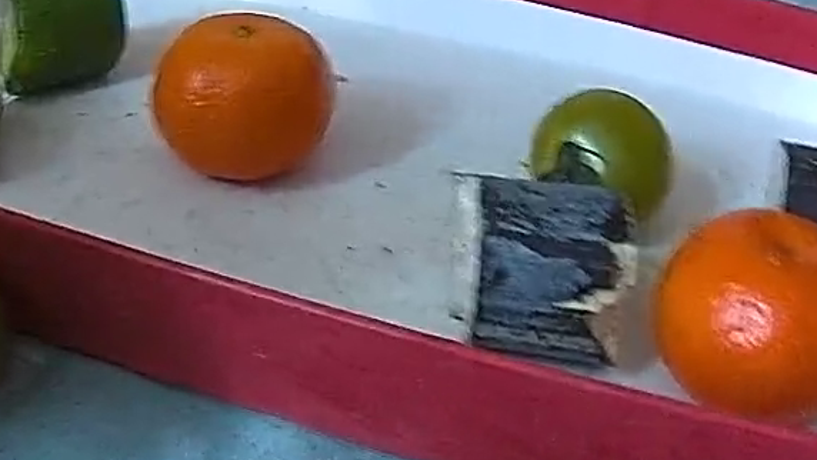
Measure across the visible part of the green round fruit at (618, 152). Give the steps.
Actual span ≈ 3.2 cm
Opposite edges: (541, 118), (671, 175)
Span in the image = √((671 - 541)² + (175 - 118)²) = 142 px
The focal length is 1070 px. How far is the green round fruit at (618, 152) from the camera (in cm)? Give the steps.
Depth = focal length × actual span / span in the image = 1070 × 3.2 / 142 = 24.1 cm
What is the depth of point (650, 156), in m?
0.23
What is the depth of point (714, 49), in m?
0.29
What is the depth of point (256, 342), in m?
0.18
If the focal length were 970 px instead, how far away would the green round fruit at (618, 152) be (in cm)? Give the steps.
Depth = focal length × actual span / span in the image = 970 × 3.2 / 142 = 21.9 cm
